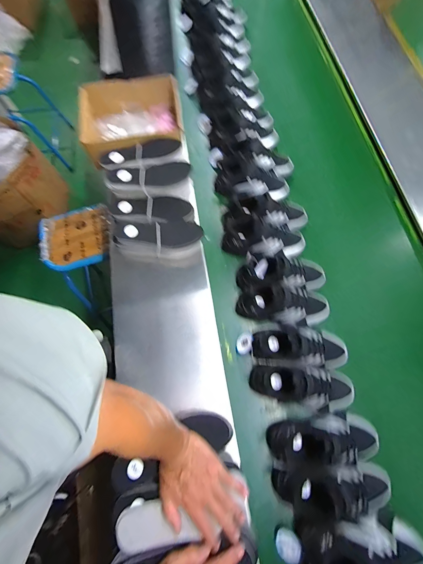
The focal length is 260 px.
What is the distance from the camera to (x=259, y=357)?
0.590 metres

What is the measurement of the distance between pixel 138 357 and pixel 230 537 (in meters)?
0.356

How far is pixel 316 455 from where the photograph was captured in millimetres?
475

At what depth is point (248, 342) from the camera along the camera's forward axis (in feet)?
1.937

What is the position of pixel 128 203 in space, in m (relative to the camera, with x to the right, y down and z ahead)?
(-0.211, -0.199, 0.666)

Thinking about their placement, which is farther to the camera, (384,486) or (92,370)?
(384,486)

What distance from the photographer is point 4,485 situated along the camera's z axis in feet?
0.502

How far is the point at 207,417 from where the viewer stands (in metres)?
0.496

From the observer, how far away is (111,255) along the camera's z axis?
66.2 centimetres

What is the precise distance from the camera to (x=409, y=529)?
45.1cm

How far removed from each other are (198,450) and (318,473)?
22.8 centimetres

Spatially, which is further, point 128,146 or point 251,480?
point 128,146

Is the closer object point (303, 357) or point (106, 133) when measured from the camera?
point (303, 357)

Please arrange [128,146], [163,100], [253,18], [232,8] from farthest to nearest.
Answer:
[253,18] → [232,8] → [163,100] → [128,146]

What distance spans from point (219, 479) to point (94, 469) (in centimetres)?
53.8

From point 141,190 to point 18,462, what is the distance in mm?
596

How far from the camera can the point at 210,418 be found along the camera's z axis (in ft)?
1.627

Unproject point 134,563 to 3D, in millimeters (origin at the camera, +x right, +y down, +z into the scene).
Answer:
(-123, 449, 420)

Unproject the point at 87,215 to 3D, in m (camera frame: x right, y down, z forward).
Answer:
(-0.411, -0.220, 0.876)

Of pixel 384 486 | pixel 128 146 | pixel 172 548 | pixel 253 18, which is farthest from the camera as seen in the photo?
pixel 253 18

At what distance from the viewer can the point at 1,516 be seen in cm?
16.4

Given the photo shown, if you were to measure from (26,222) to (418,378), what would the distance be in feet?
5.513

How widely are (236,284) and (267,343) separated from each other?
169mm
